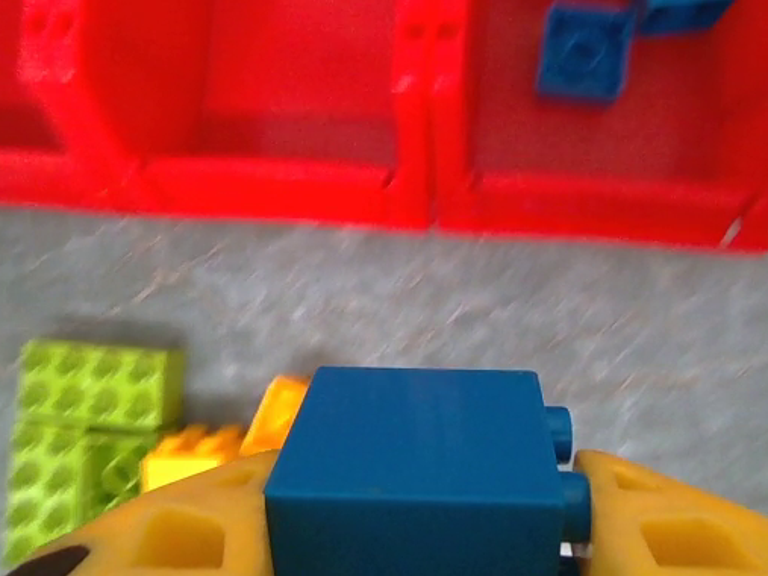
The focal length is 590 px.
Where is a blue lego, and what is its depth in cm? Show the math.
Location: (423, 508)
Endpoints: (265, 498), (590, 498)
Span in pixels = 590 - 265 = 325 px
Actual span ≈ 4.1 cm
Distance = focal length * actual span / span in pixels = 590 * 4.1 / 325 = 7.4 cm
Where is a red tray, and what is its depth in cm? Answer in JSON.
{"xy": [255, 61], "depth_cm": 25.9}
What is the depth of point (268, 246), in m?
0.260
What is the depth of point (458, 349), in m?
0.250
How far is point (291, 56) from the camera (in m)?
0.258
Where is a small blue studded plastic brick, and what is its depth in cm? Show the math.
Location: (588, 40)
Endpoints: (579, 98), (592, 8)
Span in pixels = sqrt((592 - 579)^2 + (98 - 8)^2) = 91 px
Actual span ≈ 3.3 cm
Distance = focal length * actual span / span in pixels = 590 * 3.3 / 91 = 21.4 cm
